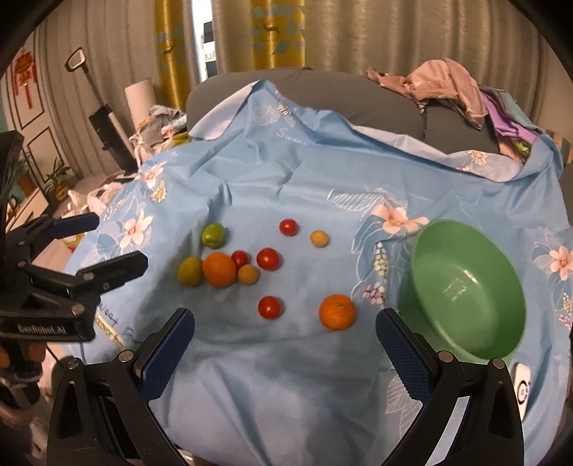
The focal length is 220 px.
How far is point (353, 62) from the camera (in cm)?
70.2
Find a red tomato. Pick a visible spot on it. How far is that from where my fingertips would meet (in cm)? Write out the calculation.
Where the fingertips would meet: pixel (287, 306), depth ≈ 12.9 cm
Red tomato: pixel (269, 306), depth ≈ 24.2 cm
Ahead = object depth - fingertip depth = 24.2 - 12.9 = 11.3 cm
Right of the fingertips ≈ -1.9 cm
Down from the fingertips ≈ 3.2 cm
Total distance = √(ahead² + right² + down²) = √(11.3² + (-1.9)² + 3.2²) = 11.9 cm
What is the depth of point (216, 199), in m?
0.368
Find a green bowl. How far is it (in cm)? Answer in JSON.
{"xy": [462, 298], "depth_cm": 24.2}
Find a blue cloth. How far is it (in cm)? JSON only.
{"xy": [285, 390], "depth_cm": 19.1}
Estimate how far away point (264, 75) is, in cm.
53.0
